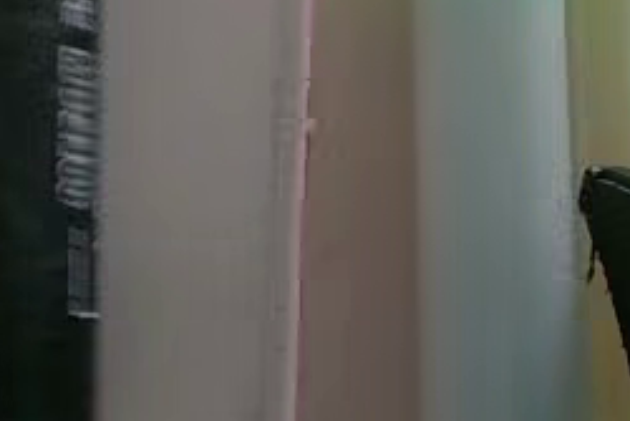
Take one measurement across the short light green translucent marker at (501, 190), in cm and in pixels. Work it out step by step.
Real size ≈ 1.5 cm
Edge pixels: (418, 192), (569, 189)
Apparent size = √((569 - 418)² + (192 - 189)²) = 151 px
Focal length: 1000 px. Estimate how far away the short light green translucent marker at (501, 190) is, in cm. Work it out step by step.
Depth = focal length × real size / apparent size = 1000 × 1.5 / 151 = 9.9 cm
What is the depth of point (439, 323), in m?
0.102
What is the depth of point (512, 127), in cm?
10.3
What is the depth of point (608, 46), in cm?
11.5
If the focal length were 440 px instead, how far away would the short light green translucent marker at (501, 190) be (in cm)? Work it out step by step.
Depth = focal length × real size / apparent size = 440 × 1.5 / 151 = 4.4 cm
